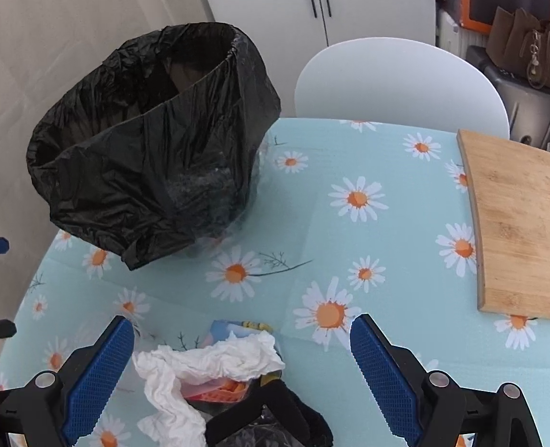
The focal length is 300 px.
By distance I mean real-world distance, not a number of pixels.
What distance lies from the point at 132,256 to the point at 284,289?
0.488 ft

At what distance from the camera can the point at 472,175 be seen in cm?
29.3

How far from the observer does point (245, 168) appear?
22.0 cm

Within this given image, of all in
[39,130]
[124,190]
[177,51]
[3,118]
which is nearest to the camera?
[124,190]

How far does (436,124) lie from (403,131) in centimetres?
11.4

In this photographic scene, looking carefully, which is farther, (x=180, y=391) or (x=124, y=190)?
(x=180, y=391)

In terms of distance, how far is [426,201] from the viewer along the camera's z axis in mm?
305

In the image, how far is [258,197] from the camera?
1.154ft

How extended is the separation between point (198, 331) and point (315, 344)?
0.114 metres

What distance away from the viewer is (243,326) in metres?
0.258

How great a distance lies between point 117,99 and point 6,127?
372 millimetres

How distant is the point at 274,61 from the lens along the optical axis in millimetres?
1292

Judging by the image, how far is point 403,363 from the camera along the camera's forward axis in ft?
0.261

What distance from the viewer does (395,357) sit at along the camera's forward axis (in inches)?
3.27

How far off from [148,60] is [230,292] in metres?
0.292

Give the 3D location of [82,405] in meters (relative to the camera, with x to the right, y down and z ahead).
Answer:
(-0.053, 0.051, 0.058)

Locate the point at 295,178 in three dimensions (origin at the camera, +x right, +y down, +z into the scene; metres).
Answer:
(0.026, -0.055, 0.359)

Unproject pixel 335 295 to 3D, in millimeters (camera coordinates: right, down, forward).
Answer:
(57, 66, 266)

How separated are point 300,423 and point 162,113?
0.220 meters

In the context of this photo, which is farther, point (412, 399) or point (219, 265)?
point (219, 265)

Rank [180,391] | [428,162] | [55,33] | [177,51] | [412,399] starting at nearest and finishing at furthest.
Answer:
[412,399] → [180,391] → [177,51] → [428,162] → [55,33]

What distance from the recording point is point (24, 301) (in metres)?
0.328

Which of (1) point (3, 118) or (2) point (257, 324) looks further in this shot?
(1) point (3, 118)
